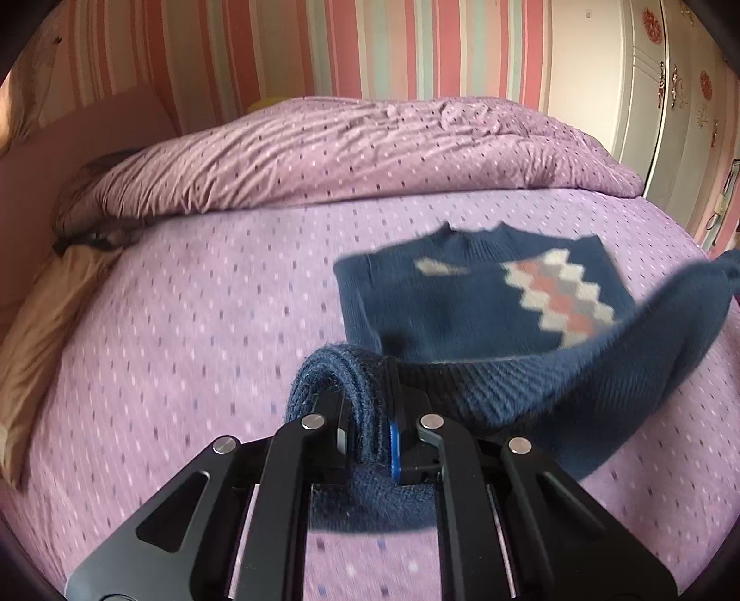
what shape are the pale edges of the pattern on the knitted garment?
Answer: They're zigzag, like stacked diamonds.
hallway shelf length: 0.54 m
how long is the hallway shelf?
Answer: The hallway shelf is 0.54 m long.
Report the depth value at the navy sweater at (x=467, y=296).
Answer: about 34.6 centimetres
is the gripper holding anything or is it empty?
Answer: It's holding part of the knitted garment between its jaws.
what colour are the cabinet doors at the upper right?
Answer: cream / off-white
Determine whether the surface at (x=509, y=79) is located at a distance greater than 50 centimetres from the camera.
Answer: yes
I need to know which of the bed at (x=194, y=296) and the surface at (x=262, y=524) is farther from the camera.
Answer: the bed at (x=194, y=296)
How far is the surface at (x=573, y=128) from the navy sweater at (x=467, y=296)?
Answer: about 103.9 centimetres
